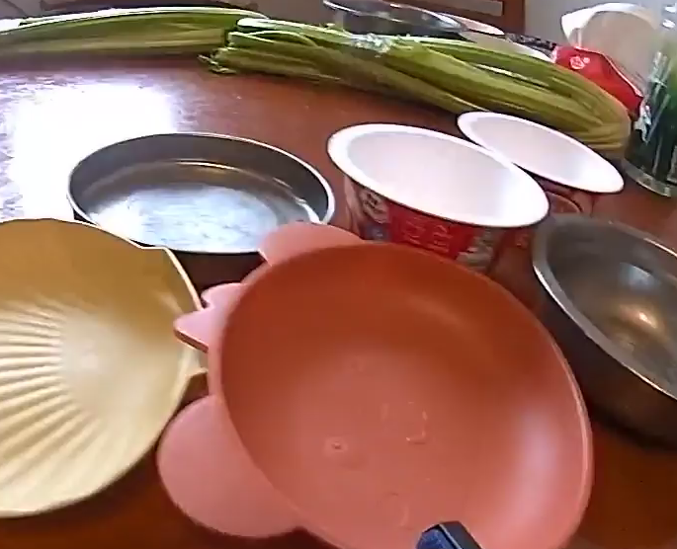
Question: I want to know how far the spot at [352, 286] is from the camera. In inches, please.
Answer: I'd say 9.8 in.

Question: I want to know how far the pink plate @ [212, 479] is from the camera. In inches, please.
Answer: I'd say 5.7 in.

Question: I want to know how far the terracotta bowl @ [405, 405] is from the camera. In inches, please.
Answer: I'd say 8.7 in.

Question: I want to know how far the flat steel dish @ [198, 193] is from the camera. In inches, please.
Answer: I'd say 13.1 in.

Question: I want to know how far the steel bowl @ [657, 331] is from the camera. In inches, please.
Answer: I'd say 11.9 in.

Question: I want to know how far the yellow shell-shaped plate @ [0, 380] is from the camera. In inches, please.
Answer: I'd say 7.3 in.

